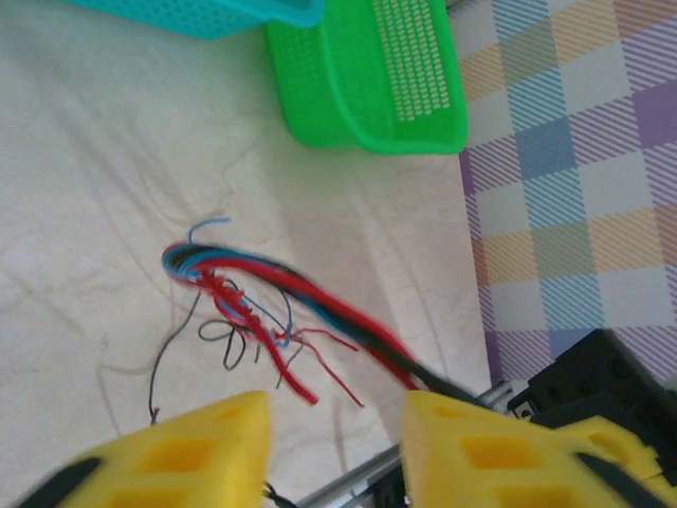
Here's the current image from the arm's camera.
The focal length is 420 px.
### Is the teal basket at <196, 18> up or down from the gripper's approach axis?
up

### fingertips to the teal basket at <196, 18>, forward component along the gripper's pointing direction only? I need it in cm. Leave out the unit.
28.8

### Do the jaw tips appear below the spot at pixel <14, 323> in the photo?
yes

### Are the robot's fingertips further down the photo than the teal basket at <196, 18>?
yes

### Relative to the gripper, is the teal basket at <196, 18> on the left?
yes

